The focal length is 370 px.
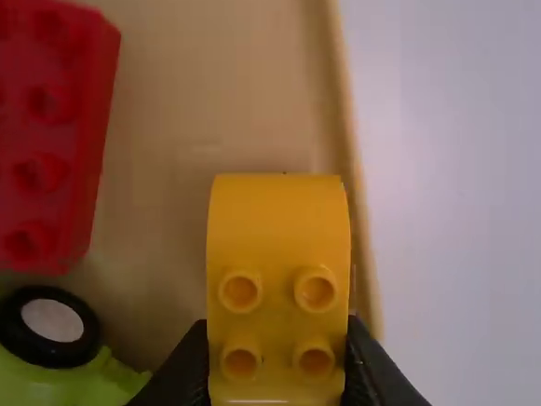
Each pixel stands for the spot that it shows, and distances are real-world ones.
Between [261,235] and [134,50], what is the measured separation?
0.218 ft

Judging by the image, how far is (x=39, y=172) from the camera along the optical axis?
8.7 cm

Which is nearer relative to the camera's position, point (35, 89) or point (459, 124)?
point (35, 89)

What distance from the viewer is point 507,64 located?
119 millimetres

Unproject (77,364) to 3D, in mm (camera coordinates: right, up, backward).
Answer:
(-53, -44, -99)

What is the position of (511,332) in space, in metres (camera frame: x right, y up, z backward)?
(0.094, -0.051, -0.139)

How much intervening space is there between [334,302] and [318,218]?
0.063ft

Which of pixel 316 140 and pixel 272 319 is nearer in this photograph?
pixel 272 319

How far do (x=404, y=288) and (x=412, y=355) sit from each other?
0.093ft

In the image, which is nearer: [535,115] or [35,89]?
[35,89]

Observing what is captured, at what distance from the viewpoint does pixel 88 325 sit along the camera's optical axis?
0.11 meters

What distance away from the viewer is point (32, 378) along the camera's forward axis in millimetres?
93

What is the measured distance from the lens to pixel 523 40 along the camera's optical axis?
0.12m

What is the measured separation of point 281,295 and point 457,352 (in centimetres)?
9.7

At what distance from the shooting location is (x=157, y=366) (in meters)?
0.12

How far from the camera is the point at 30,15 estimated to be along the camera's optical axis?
82 millimetres

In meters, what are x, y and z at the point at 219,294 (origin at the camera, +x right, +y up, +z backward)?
(-0.011, -0.020, -0.080)

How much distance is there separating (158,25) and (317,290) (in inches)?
3.35

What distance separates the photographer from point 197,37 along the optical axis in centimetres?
10.5

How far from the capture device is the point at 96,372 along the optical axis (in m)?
0.10

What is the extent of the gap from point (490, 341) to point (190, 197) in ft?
0.41
